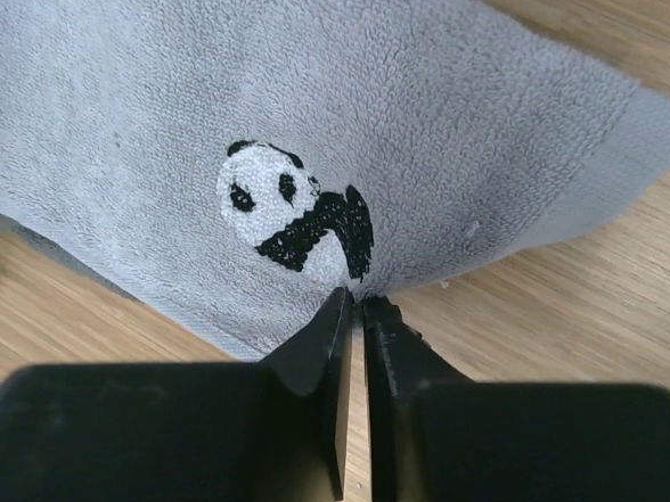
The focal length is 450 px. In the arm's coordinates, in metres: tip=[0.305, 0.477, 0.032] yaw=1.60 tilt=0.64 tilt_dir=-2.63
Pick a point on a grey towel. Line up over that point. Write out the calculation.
Grey towel: pixel (242, 140)
Where the gripper would land: (358, 295)
Gap right in the image ≈ -0.035 m
Gap up in the image ≈ 0.051 m
Image right, in the arm's axes = (cos(yaw), sin(yaw)) = (cos(1.60), sin(1.60)) = (-0.029, 1.000)
Image up, in the arm's axes = (-sin(yaw), cos(yaw)) = (-1.000, -0.029)
Move = gap right × image right + gap up × image up = -0.035 × (-0.029, 1.000) + 0.051 × (-1.000, -0.029) = (-0.050, -0.036) m
New position = tip + move = (0.305, 0.477) + (-0.050, -0.036) = (0.255, 0.441) m
Length of the move = √((-0.050)² + (-0.036)²) = 0.062 m
Lined up to begin with (within 0.02 m)? 0.062 ≥ 0.02, so no
